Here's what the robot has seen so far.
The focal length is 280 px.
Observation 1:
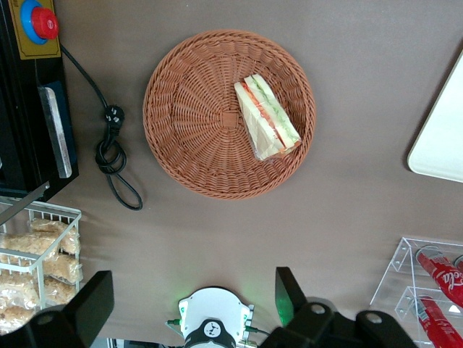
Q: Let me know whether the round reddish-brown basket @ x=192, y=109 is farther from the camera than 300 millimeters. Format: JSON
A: {"result": true}
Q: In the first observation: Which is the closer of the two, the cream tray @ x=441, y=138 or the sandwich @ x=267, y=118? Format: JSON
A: {"result": "sandwich"}
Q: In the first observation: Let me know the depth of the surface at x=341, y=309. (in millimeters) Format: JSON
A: {"result_mm": 739}
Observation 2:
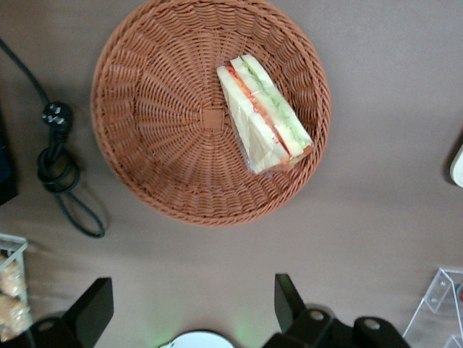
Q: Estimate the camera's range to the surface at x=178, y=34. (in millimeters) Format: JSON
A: {"result_mm": 344}
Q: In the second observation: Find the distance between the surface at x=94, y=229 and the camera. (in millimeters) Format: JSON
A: {"result_mm": 484}
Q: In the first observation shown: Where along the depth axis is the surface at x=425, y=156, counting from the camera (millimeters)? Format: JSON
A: {"result_mm": 547}
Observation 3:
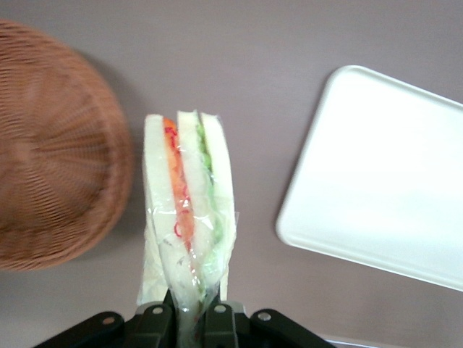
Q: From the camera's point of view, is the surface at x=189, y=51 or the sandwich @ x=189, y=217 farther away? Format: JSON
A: {"result": "surface at x=189, y=51"}
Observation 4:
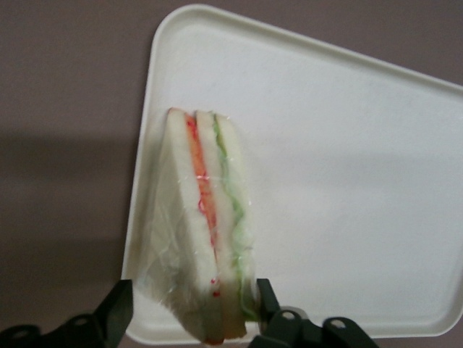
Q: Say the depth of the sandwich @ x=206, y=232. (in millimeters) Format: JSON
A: {"result_mm": 151}
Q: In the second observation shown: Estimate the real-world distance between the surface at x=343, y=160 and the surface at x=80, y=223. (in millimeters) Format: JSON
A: {"result_mm": 443}
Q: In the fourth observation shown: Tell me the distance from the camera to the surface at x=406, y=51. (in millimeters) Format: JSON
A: {"result_mm": 252}
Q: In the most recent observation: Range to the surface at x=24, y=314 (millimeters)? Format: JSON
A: {"result_mm": 216}
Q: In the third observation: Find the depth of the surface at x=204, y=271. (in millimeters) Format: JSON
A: {"result_mm": 123}
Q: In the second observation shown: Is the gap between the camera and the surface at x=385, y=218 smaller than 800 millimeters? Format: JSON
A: {"result": true}
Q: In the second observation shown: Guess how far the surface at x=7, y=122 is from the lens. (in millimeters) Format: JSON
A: {"result_mm": 410}
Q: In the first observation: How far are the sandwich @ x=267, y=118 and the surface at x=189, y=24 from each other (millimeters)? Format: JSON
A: {"result_mm": 208}
